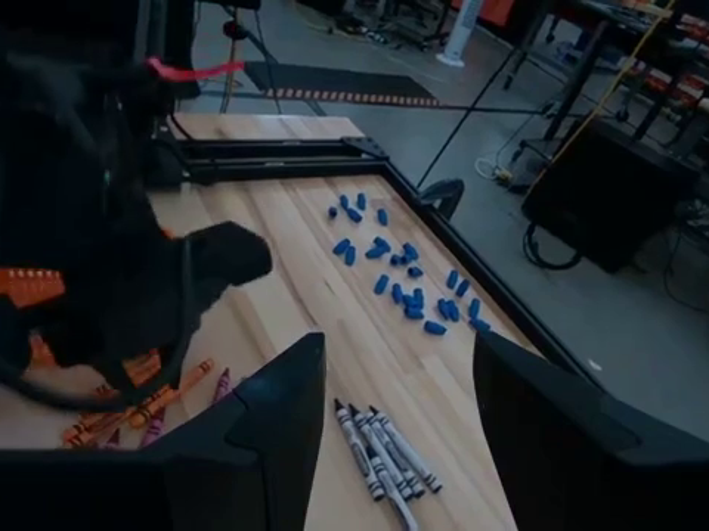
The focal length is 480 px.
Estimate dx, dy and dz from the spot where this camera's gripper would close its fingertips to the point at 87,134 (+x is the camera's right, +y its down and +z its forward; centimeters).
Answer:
(-11.1, -6.8, 7.1)

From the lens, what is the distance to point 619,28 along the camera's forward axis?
2.65 meters

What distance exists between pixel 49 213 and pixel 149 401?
23.7cm

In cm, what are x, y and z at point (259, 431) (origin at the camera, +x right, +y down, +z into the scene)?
(-1.2, 2.2, 6.3)

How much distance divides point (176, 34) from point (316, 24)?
2.27 m

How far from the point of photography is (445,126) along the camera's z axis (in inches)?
130.10

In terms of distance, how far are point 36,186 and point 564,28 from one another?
5.77m

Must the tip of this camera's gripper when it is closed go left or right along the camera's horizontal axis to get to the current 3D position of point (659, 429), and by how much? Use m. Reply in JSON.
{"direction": "right", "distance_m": 0.030}

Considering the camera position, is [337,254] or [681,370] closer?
[337,254]

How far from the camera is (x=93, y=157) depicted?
0.591ft

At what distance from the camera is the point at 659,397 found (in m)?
1.78

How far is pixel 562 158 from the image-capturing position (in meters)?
2.34

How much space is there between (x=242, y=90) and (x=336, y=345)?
8.911 feet

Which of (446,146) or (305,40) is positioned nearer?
(446,146)

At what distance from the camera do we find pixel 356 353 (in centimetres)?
47.6

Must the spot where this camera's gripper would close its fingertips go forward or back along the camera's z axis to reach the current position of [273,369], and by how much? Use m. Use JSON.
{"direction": "back", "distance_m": 0.025}

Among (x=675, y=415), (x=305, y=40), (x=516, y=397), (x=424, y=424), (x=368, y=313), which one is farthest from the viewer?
(x=305, y=40)

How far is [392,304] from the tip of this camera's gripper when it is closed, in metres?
0.44

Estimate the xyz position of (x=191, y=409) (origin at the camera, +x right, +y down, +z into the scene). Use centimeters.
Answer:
(-13.0, 11.5, 38.3)

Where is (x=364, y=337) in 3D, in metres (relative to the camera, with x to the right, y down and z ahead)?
(0.010, 0.073, 0.494)

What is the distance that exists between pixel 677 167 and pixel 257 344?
2.44 metres

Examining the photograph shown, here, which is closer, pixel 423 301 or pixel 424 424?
pixel 424 424

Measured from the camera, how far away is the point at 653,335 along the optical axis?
6.797 ft

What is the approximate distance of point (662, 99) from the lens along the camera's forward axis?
8.542 ft

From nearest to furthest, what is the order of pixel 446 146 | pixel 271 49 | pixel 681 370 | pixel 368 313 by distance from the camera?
pixel 368 313, pixel 681 370, pixel 446 146, pixel 271 49

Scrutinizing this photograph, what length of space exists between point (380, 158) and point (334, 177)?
0.301ft

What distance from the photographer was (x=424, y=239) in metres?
0.66
